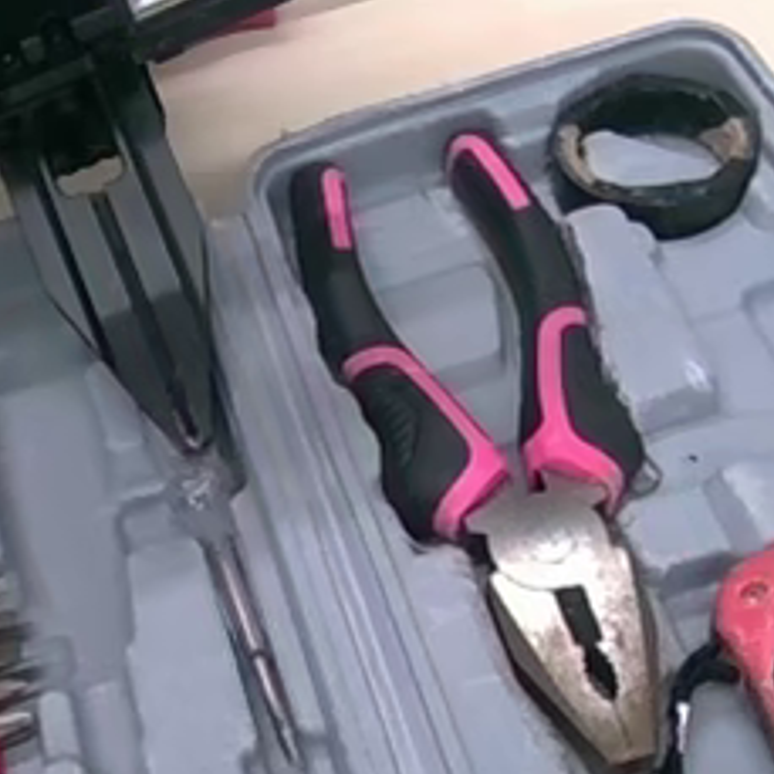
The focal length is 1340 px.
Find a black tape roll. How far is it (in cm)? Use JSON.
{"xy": [643, 103], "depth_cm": 29.7}
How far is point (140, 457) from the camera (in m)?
0.270
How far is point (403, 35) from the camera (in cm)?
34.2
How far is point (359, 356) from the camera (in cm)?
26.7
